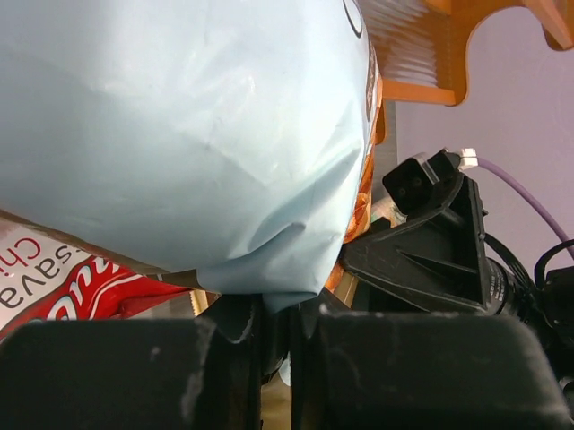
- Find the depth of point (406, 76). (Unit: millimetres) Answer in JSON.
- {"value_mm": 455}
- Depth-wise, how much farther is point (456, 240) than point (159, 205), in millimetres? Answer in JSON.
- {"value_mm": 155}
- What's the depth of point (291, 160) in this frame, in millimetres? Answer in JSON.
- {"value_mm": 86}
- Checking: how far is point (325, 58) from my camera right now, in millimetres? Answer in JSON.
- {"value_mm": 92}
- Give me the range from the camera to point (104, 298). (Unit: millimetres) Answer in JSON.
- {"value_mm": 280}
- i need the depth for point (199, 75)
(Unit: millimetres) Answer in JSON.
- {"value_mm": 71}
